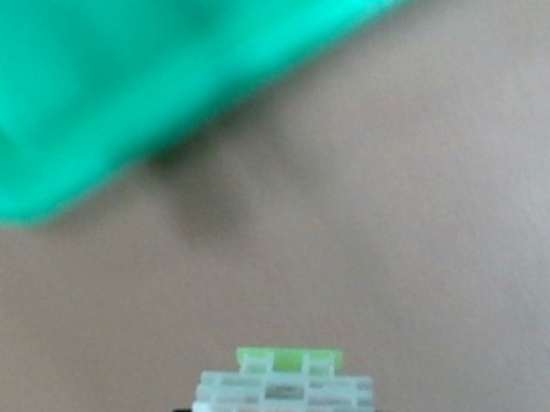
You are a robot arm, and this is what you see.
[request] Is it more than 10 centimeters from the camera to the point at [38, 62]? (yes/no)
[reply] Yes.
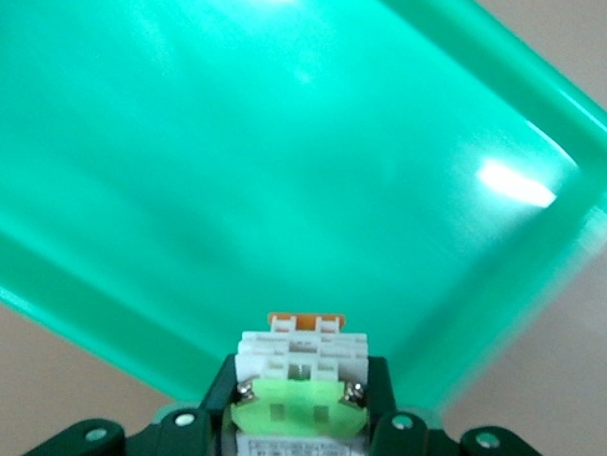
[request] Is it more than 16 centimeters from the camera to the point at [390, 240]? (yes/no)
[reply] Yes.
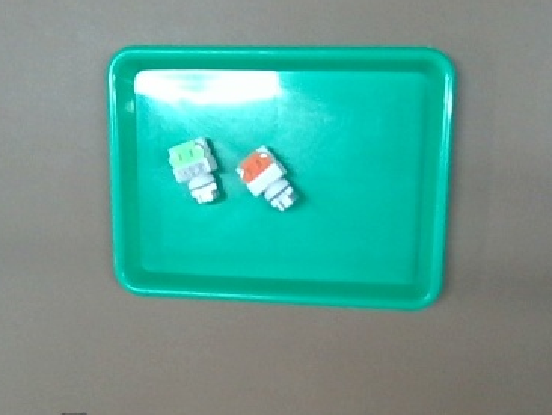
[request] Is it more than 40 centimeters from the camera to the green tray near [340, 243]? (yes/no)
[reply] Yes.
